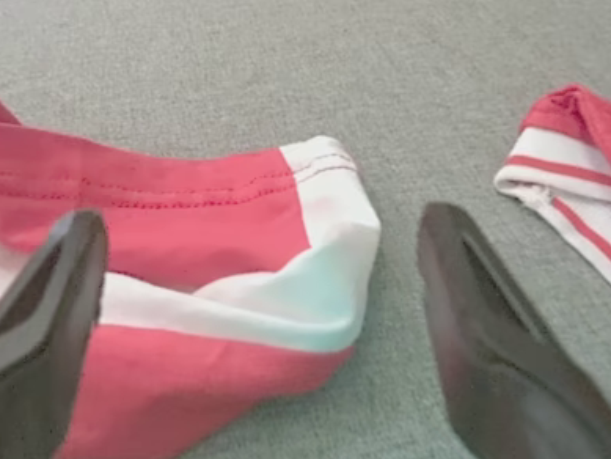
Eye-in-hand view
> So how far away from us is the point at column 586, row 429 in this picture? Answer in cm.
7.3
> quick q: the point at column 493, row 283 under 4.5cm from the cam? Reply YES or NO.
NO
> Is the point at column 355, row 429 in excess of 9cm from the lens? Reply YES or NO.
YES
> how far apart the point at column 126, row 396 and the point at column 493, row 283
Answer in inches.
3.7
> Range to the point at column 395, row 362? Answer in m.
0.180
